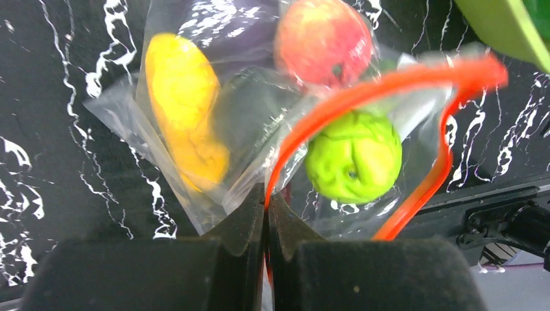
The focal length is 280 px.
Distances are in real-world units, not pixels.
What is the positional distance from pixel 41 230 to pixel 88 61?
6.69 inches

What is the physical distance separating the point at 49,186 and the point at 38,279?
0.927 feet

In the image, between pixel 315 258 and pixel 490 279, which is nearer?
pixel 315 258

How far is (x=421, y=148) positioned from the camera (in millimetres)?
336

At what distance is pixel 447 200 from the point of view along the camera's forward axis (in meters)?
0.386

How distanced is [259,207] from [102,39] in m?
0.204

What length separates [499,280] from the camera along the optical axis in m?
0.494

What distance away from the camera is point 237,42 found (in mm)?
209

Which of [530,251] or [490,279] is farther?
[490,279]

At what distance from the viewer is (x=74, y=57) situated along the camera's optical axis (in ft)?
0.721

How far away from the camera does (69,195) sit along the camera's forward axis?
0.259 meters

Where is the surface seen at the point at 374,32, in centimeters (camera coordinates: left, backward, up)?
(-10.2, -27.1, 12.3)

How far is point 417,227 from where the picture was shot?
394mm

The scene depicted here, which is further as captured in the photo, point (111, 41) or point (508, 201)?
point (508, 201)

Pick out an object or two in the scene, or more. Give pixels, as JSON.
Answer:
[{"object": "zip-top bag", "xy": [253, 123]}]

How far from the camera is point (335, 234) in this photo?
0.359m

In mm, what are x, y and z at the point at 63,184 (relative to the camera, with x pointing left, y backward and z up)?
(189, -254, -24)

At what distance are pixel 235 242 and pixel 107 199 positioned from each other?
9.64 inches
